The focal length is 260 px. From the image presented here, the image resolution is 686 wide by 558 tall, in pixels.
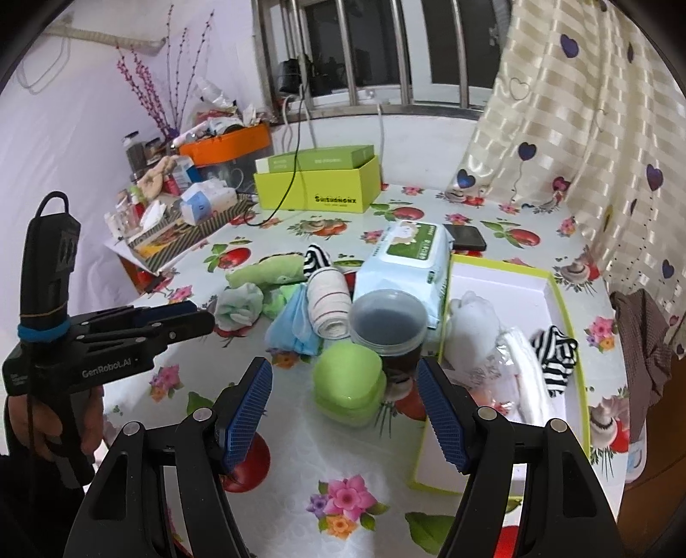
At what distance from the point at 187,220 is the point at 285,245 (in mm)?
361

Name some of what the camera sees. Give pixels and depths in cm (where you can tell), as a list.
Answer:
- orange bin (227, 144): 57.9 cm
- striped sock (553, 352): 18.9 cm
- yellow-green box (317, 189): 53.0 cm
- lidded plastic cup (388, 326): 21.9 cm
- phone (465, 236): 41.0 cm
- curtain (579, 129)

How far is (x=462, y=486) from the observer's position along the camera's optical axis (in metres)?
0.147

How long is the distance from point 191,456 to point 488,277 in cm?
36.7

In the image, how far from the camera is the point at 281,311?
0.950 ft

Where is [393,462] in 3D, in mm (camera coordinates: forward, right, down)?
(179, 41, 138)

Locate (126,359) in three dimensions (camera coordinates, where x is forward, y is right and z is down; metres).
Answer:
(0.106, -0.119, 0.037)

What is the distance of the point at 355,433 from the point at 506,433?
0.167 metres

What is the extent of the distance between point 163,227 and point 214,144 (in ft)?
0.938

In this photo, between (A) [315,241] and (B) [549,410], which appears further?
(A) [315,241]

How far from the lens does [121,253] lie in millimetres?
629

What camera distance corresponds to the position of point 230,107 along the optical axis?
1.985 ft

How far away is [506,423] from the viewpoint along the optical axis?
0.215ft

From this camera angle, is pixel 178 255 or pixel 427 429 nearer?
pixel 427 429

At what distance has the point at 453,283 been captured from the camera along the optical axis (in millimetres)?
332

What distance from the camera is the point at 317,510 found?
152 millimetres

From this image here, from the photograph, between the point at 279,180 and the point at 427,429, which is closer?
the point at 427,429

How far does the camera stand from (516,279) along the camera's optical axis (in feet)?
1.002
